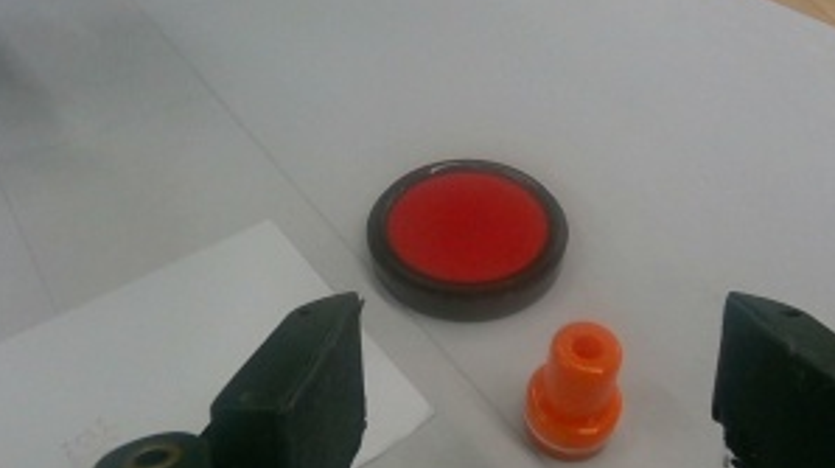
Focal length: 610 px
Question: what is distance of the orange bottle at (575, 402) to the camera
Answer: ~154 millimeters

Question: Find the true width of the orange bottle at (575, 402).
Answer: ~25 millimeters

